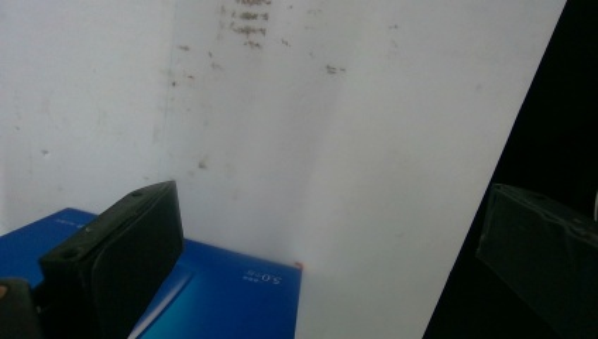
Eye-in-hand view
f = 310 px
### ok so the spot at x=253, y=163 and the flat blue cardboard box at x=233, y=297, which one is further away from the camera in this shot
the spot at x=253, y=163

### What is the distance between the camera and the spot at x=200, y=85?
around 26.7cm

### Find out if the spot at x=72, y=137 is farther than 50cm from the camera
True or false?
false

### Measure the spot at x=72, y=137 to the flat blue cardboard box at x=233, y=297, straight line.
around 21.3cm

### Distance of the spot at x=391, y=270 from the lens?
around 30.2cm

### What is the distance between the spot at x=253, y=163 and the spot at x=384, y=100, measured point to point?
around 12.8cm

### depth of the spot at x=384, y=100
around 26.0cm

### What is the distance between the camera and the spot at x=320, y=208?
around 28.9cm

